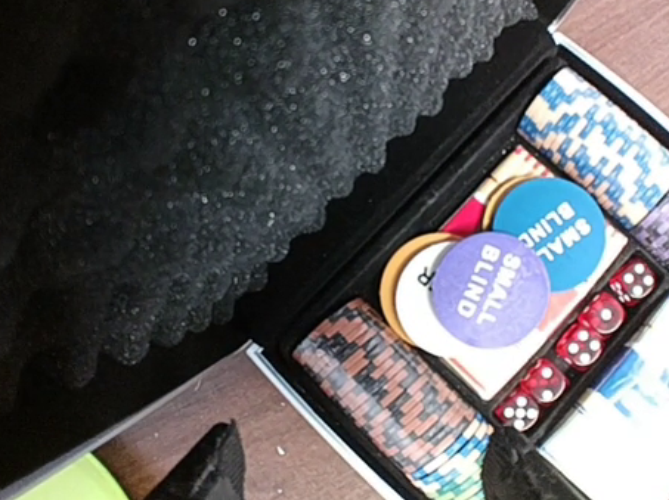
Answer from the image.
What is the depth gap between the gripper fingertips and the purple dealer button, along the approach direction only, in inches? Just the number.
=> 3.7
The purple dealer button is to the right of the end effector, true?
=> yes
